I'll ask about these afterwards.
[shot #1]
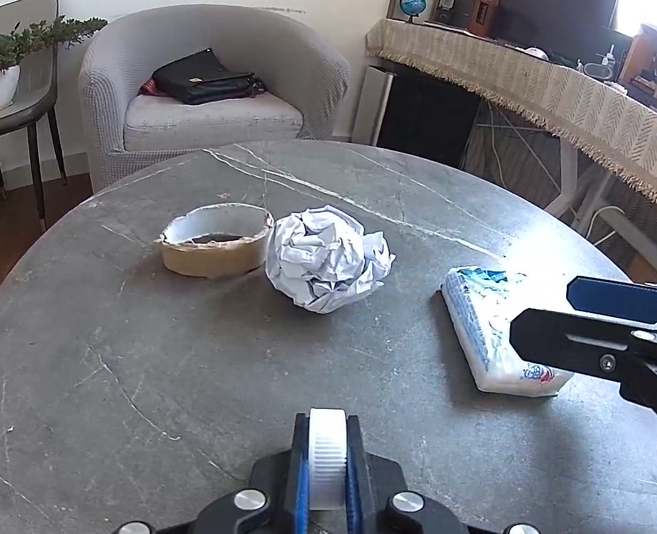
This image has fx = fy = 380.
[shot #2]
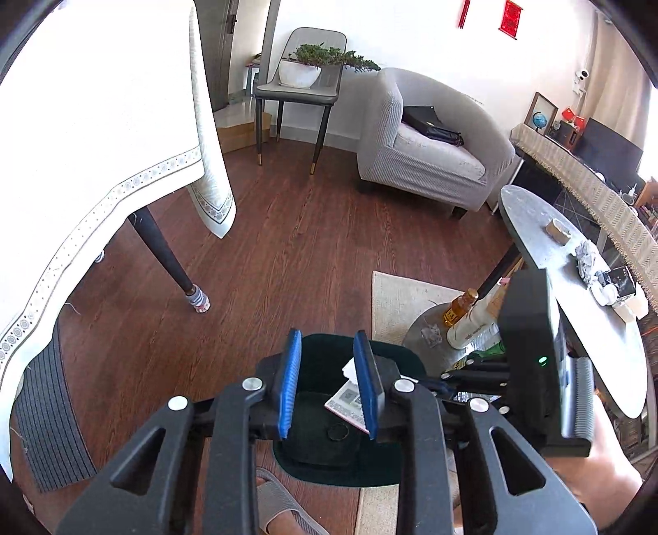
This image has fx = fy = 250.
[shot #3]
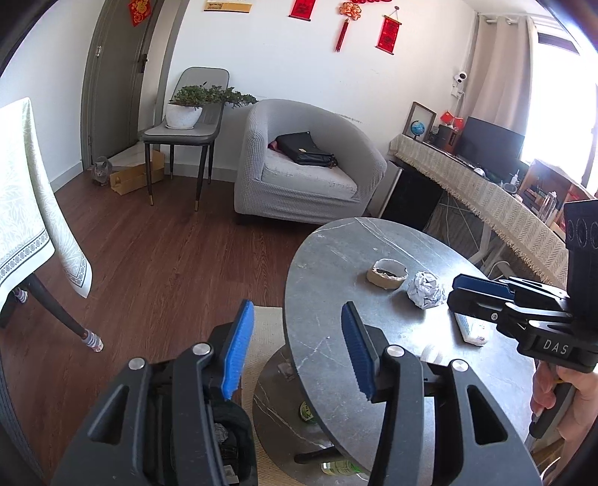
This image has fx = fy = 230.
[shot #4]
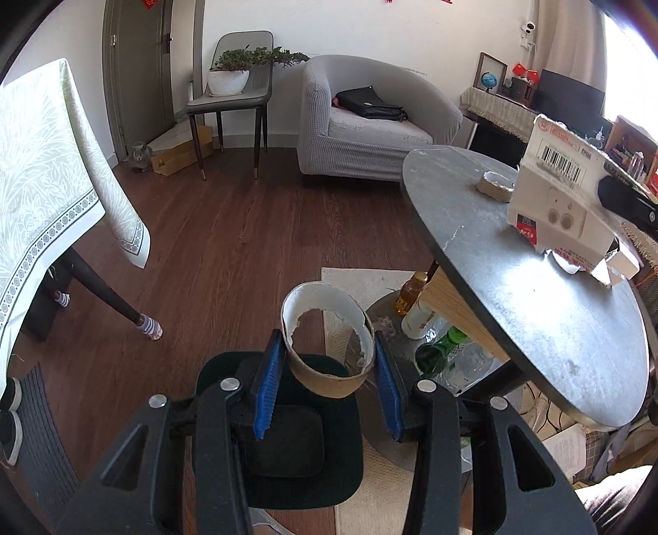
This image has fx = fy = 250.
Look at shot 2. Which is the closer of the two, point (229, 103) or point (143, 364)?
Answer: point (143, 364)
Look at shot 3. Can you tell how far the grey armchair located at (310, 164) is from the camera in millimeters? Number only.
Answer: 1161
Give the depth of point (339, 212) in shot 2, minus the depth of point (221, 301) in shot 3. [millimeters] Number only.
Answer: 274
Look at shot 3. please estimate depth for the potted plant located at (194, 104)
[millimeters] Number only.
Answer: 902
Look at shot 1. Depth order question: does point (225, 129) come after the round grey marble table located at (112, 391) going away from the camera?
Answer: Yes
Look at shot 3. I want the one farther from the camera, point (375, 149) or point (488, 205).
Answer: point (375, 149)
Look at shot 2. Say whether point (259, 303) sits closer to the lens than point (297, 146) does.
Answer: Yes
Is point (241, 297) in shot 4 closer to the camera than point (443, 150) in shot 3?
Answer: Yes
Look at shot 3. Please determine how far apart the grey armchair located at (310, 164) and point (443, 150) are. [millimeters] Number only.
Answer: 1137
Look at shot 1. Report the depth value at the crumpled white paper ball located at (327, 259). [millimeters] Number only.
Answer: 156
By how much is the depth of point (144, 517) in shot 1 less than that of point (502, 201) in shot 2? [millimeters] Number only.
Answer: 192
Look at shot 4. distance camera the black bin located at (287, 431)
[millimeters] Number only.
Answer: 487
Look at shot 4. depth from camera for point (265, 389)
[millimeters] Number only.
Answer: 77
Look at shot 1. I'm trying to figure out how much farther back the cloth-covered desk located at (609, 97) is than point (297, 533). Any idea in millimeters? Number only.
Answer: 564
